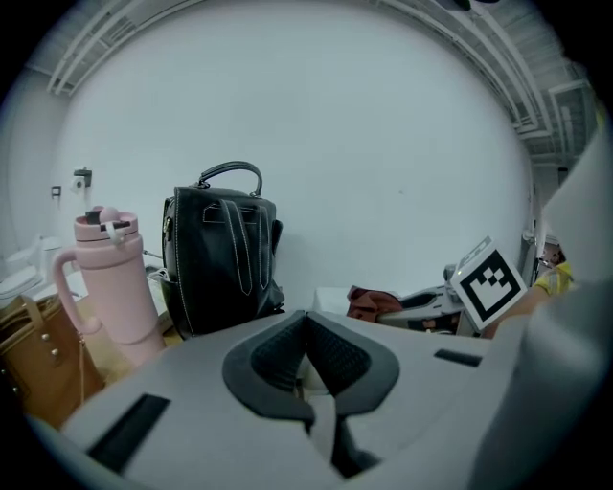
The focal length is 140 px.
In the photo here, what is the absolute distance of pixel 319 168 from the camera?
42.9cm

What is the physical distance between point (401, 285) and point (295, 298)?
43.7 centimetres

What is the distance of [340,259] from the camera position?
1.589 ft

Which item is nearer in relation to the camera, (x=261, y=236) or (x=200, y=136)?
(x=261, y=236)

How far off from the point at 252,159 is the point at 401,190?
0.530m

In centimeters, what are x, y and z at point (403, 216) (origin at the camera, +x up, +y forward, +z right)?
(9.5, 47.2, 36.4)

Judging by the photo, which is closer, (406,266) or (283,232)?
(283,232)

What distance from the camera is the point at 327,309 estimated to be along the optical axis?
294 millimetres

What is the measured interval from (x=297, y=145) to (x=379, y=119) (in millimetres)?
335

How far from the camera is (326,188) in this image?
443 mm

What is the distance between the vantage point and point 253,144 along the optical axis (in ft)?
1.304

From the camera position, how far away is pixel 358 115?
1.300 feet

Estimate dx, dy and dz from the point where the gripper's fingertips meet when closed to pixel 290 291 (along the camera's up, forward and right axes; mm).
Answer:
(-121, 384, -61)

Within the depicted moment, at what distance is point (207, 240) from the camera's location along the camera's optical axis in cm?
20.0

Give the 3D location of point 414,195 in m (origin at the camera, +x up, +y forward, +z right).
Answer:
(0.179, 0.461, 0.414)

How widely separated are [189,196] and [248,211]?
116 millimetres

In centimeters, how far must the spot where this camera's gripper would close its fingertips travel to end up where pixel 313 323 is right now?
1.9

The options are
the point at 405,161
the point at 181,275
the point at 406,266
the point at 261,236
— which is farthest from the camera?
the point at 406,266

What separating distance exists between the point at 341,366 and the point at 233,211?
0.760 ft

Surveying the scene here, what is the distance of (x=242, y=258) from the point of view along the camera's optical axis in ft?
0.712

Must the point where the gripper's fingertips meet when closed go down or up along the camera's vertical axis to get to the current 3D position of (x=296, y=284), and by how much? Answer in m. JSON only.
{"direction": "down", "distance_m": 0.095}

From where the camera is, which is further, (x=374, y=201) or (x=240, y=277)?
(x=374, y=201)

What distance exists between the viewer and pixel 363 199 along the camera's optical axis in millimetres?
455

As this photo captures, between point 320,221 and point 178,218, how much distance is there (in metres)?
0.374

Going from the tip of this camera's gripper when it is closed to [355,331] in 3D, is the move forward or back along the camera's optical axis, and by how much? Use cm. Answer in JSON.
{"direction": "back", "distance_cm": 3.8}

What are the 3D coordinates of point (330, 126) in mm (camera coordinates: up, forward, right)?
(387, 402, 84)

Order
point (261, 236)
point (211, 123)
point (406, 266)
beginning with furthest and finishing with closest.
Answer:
point (406, 266)
point (211, 123)
point (261, 236)
